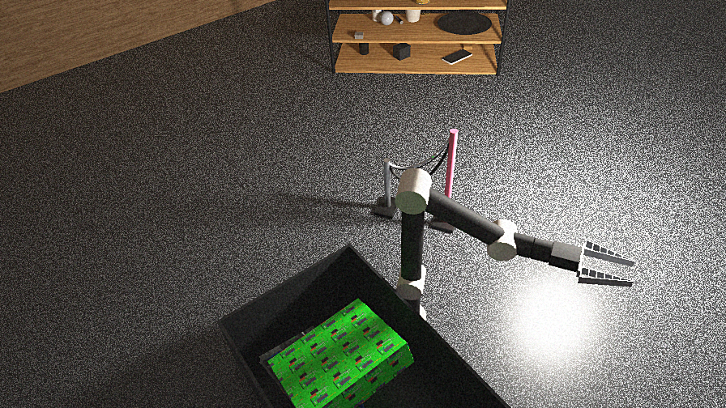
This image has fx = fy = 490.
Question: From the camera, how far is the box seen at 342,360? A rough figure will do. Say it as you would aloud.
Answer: Three feet

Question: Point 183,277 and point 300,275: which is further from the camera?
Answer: Point 183,277

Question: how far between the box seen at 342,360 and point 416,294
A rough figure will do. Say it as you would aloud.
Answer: One foot

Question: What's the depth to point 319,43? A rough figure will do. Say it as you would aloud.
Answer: Nine feet

